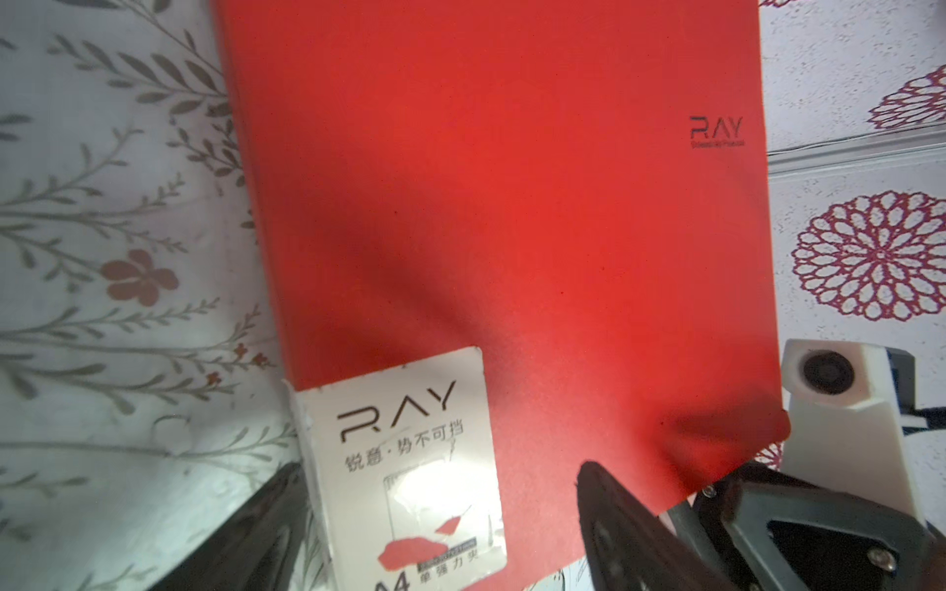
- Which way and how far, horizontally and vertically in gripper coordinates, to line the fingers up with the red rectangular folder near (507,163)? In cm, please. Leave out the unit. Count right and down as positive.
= (2.2, -7.4)
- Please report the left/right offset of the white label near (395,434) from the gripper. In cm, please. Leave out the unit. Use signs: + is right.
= -1.2
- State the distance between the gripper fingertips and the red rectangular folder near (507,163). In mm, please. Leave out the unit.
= 96
